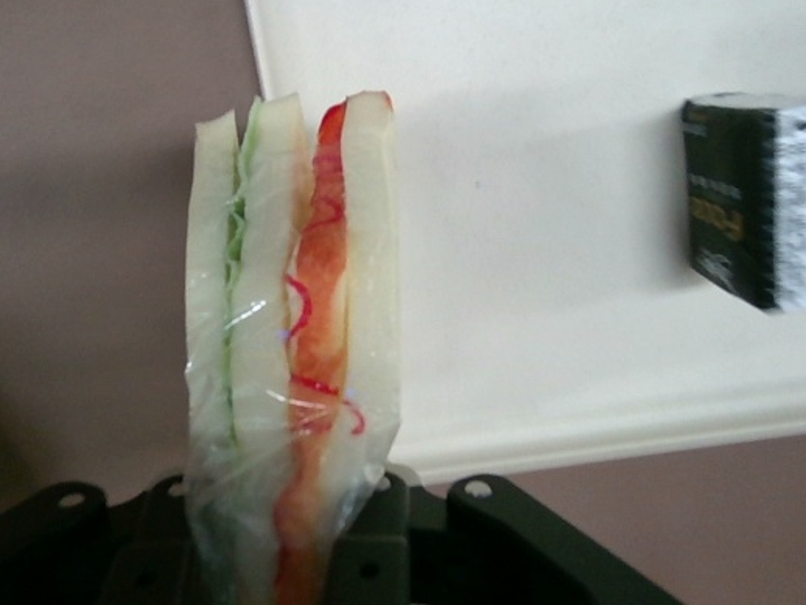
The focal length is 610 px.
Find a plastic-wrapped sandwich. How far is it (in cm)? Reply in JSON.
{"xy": [290, 266], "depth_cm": 12.6}
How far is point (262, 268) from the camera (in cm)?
12.7
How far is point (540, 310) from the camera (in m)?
0.269
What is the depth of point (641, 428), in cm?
28.3
